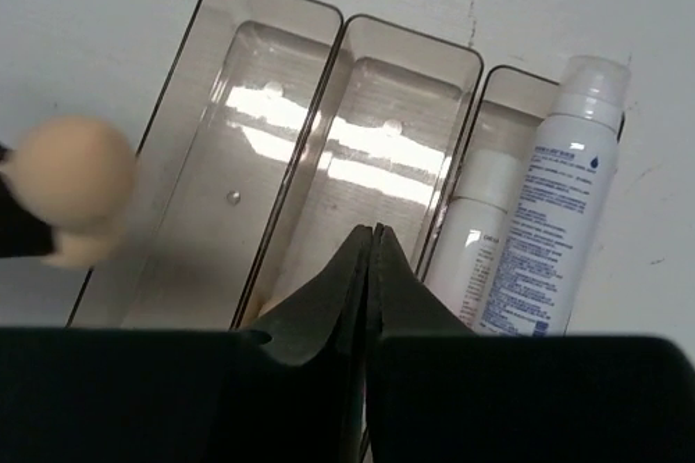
To get the round beige puff at 70,171 out of the picture by the shortest sideways route, do I slide it left or right?
=> Left.
Towing the bottle at 530,289 and the round beige puff at 70,171 away from the lens together, is the round beige puff at 70,171 the trailing one?
=> Yes.
Approaching the round beige puff at 70,171 to sweep it apart from the white cap at 595,81: come at it from the left or right, in camera terms?
=> Right.
If the round beige puff at 70,171 and the white cap at 595,81 swapped places, would the round beige puff at 70,171 look smaller to the camera afterward?
=> Yes.
In normalised coordinates running from -1 at the right edge to +1 at the left edge, is the white cap at 595,81's horizontal coordinate negative or positive?
=> Negative.
Looking at this photo directly, which side of the picture is the bottle at 530,289 on, right or left?
=> Right.
